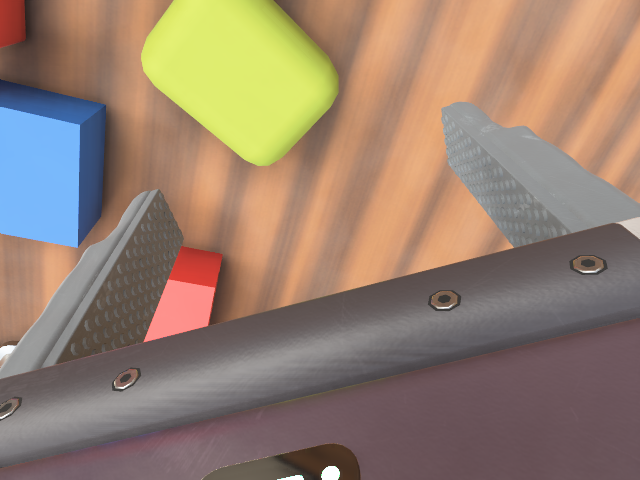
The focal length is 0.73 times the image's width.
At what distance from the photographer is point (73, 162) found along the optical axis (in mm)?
281

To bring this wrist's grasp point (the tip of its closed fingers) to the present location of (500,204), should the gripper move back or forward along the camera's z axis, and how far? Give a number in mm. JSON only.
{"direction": "back", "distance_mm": 52}

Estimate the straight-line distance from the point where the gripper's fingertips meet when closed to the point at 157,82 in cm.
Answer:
12.6

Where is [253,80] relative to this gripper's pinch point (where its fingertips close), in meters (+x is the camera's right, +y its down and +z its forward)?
(-0.030, -0.061, 0.070)

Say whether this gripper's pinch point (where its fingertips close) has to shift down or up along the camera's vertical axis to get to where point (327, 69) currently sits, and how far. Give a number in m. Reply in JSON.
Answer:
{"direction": "up", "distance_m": 0.070}

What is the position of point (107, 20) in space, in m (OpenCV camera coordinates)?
(-0.129, -0.133, 0.284)

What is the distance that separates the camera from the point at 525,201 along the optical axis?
0.110 metres

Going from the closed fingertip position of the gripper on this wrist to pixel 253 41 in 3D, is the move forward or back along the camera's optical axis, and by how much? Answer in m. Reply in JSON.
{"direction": "forward", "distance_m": 0.060}

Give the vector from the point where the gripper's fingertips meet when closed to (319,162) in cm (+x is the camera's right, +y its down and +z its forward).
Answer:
(0.6, -3.1, 15.4)

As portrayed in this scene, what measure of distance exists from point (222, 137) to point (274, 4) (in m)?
0.078

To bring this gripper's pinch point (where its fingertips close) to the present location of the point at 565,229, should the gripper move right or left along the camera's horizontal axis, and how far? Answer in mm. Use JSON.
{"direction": "right", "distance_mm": 55}

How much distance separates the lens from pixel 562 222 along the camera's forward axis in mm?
95

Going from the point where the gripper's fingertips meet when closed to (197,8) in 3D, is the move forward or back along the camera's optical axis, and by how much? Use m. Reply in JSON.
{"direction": "forward", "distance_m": 0.052}

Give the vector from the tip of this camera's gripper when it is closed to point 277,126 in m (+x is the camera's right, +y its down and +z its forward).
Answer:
(-0.018, -0.040, 0.083)

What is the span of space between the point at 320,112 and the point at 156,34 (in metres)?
0.096

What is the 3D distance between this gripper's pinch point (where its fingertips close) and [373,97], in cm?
15.6

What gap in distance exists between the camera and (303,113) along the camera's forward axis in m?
0.266

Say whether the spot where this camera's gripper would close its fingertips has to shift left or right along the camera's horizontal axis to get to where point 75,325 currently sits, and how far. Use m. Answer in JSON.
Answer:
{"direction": "left", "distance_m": 0.053}

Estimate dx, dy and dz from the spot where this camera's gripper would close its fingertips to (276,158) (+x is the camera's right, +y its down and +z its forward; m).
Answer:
(-0.020, -0.024, 0.100)
